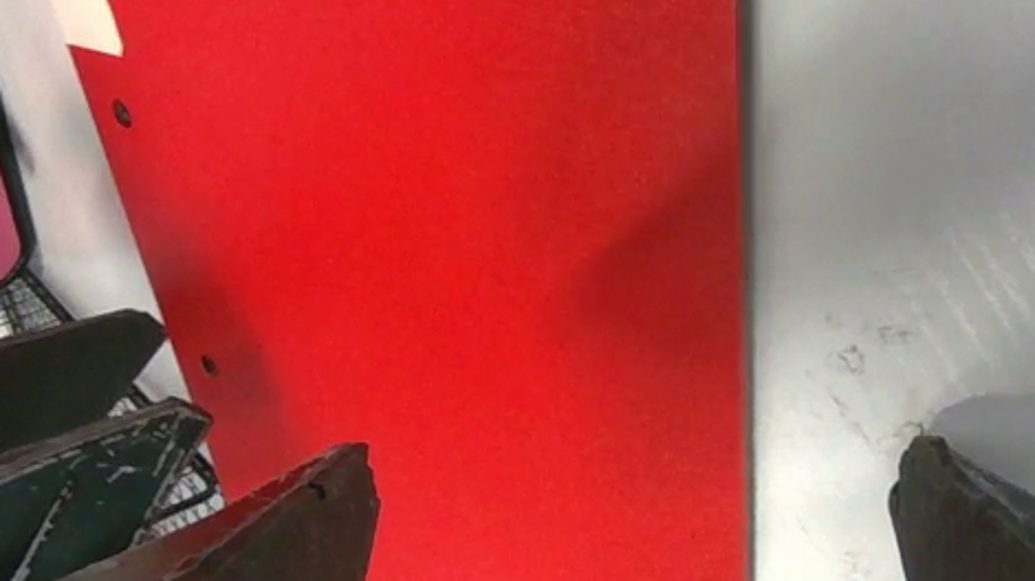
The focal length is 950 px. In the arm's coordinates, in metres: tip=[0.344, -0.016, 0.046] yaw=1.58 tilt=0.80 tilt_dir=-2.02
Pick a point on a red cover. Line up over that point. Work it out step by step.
Red cover: pixel (426, 78)
Spot straight below the gripper: (739, 388)
Error right in the picture ≈ -0.075 m
Error up in the picture ≈ 0.041 m
Picture right, in the arm's axes = (cos(yaw), sin(yaw)) = (cos(1.58), sin(1.58)) = (-0.009, 1.000)
Picture up, in the arm's axes = (-sin(yaw), cos(yaw)) = (-1.000, -0.009)
Move = error right × picture right + error up × picture up = -0.075 × (-0.009, 1.000) + 0.041 × (-1.000, -0.009) = (-0.040, -0.075) m
Target = tip + move = (0.344, -0.016) + (-0.040, -0.075) = (0.304, -0.091) m
Distance to move = √((-0.040)² + (-0.075)²) = 0.085 m
Already lined up (within 0.02 m)? 0.085 ≥ 0.02, so no
